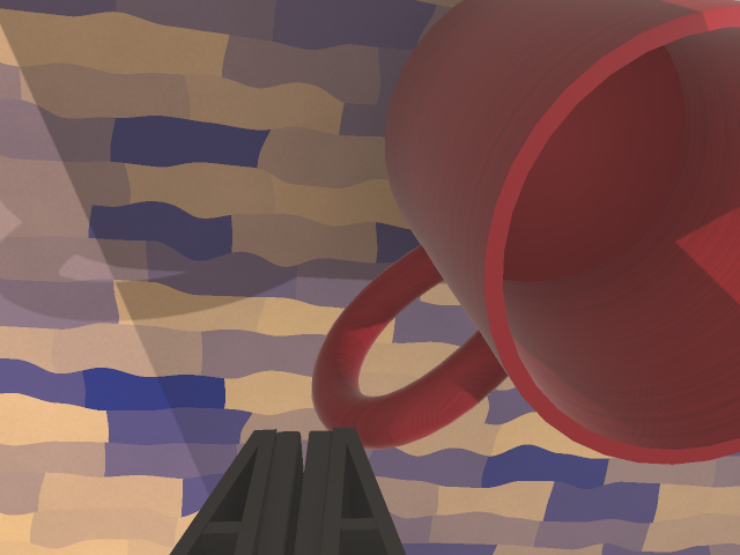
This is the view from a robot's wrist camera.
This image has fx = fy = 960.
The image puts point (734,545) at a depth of 291 millimeters.
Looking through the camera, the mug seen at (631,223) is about 242 millimeters away.
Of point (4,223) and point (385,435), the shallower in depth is point (385,435).
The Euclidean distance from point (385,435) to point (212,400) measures 85 millimeters.
